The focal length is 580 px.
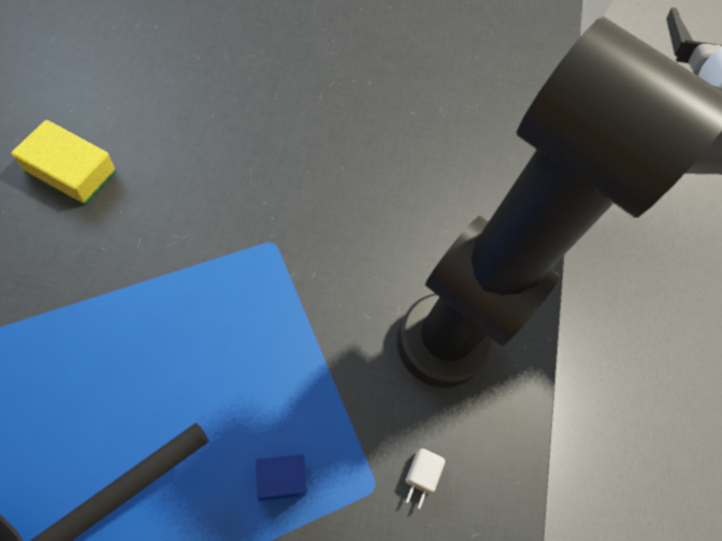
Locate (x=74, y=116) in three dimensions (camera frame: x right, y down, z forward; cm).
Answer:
(-36.3, -19.5, 72.9)

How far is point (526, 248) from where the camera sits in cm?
40.1

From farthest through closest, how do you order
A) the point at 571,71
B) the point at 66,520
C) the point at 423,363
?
the point at 423,363 → the point at 66,520 → the point at 571,71

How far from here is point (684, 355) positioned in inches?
61.77

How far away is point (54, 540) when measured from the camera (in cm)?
48.9

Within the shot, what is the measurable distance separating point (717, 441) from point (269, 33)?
4.776ft

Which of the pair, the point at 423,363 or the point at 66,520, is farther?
the point at 423,363

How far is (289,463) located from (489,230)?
286 mm

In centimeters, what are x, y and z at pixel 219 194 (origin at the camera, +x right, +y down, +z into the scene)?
(-17.3, -9.3, 70.6)

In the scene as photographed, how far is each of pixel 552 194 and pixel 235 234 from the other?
425 mm

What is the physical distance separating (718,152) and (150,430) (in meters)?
0.542

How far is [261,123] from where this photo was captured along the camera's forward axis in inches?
29.90

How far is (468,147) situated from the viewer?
2.575 ft

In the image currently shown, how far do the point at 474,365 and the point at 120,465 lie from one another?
1.218 ft

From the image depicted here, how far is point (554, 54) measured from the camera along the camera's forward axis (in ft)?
2.896

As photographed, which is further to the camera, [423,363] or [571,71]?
[423,363]

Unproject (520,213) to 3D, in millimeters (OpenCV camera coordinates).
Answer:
(107, -39, 386)

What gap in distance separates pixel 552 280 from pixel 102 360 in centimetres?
45.7

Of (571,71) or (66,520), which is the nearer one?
(571,71)

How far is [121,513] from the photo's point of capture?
1.791ft

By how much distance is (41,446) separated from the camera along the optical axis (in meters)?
0.562

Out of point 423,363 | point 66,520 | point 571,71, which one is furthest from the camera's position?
point 423,363

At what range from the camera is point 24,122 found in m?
0.716
